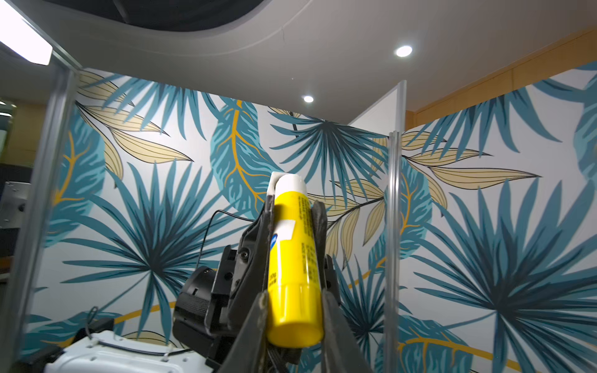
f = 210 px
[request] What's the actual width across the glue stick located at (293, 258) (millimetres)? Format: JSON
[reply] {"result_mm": 23}
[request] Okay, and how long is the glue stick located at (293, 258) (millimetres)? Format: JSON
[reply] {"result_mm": 91}
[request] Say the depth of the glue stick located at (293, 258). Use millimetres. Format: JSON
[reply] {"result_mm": 96}
